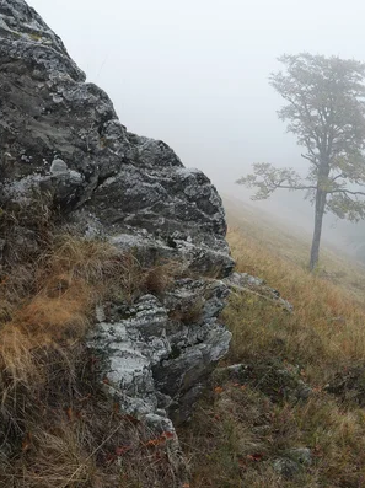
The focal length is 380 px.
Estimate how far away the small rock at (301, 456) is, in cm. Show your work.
Opposite edges: (288, 456), (312, 456)
Actual size ≈ 25.1 cm
Size in pixels = 312 - 288 = 24 px
Distance from the camera = focal length · actual size / size in pixels = 380 · 25.1 / 24 = 397.4 cm
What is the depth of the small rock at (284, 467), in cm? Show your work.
Opposite edges: (273, 460), (298, 473)
Actual size ≈ 28.1 cm
Size in pixels = √((298 - 273)² + (473 - 460)²) = 28 px
Distance from the camera = focal length · actual size / size in pixels = 380 · 28.1 / 28 = 381.4 cm
